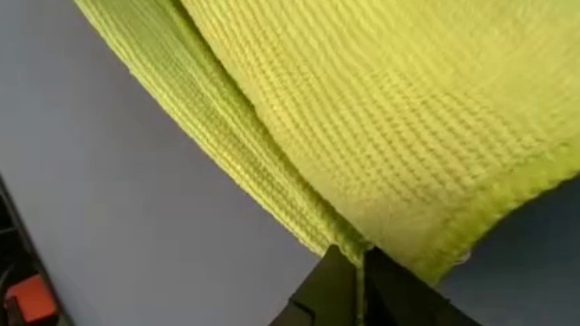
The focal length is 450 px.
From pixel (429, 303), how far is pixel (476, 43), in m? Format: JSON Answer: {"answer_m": 0.058}
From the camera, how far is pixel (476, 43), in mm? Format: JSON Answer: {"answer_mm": 97}
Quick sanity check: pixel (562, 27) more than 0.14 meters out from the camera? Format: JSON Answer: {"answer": false}
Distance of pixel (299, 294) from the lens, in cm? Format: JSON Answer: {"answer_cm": 7.5}
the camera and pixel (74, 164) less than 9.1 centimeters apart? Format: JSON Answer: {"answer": false}
